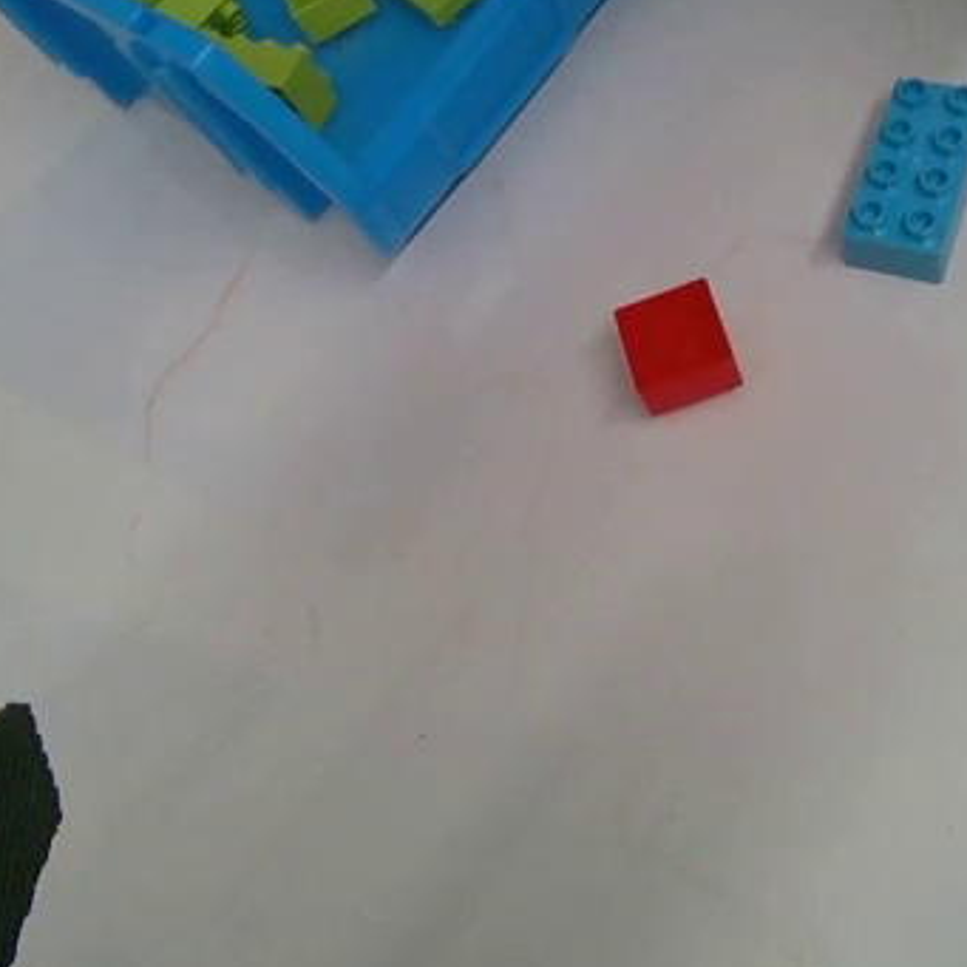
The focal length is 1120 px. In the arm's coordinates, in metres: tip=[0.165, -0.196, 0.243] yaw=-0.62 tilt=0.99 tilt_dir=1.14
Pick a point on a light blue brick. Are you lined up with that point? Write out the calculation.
Light blue brick: at (917, 180)
Where the gripper would land if lowered vertically: (842, 904)
Error right in the picture ~ 0.050 m
Error up in the picture ~ 0.203 m
Picture right, in the arm's axes = (cos(yaw), sin(yaw)) = (cos(-0.62), sin(-0.62)) = (0.814, -0.581)
Picture up, in the arm's axes = (-sin(yaw), cos(yaw)) = (0.581, 0.814)
Move = error right * picture right + error up * picture up = 0.050 * (0.814, -0.581) + 0.203 * (0.581, 0.814) = (0.159, 0.136) m
Target = tip + move = (0.165, -0.196) + (0.159, 0.136) = (0.324, -0.060) m
Length of the move = sqrt(0.159**2 + 0.136**2) = 0.209 m
Lined up (within 0.02 m)? 0.209 >= 0.02, so no
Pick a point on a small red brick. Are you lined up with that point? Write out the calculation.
Small red brick: at (676, 344)
Where the gripper would land if lowered vertically: (842, 904)
Error right in the picture ~ -0.029 m
Error up in the picture ~ 0.155 m
Picture right, in the arm's axes = (cos(yaw), sin(yaw)) = (cos(-0.62), sin(-0.62)) = (0.814, -0.581)
Picture up, in the arm's axes = (-sin(yaw), cos(yaw)) = (0.581, 0.814)
Move = error right * picture right + error up * picture up = -0.029 * (0.814, -0.581) + 0.155 * (0.581, 0.814) = (0.066, 0.143) m
Target = tip + move = (0.165, -0.196) + (0.066, 0.143) = (0.231, -0.053) m
Length of the move = sqrt(0.066**2 + 0.143**2) = 0.157 m
Lined up (within 0.02 m)? 0.157 >= 0.02, so no
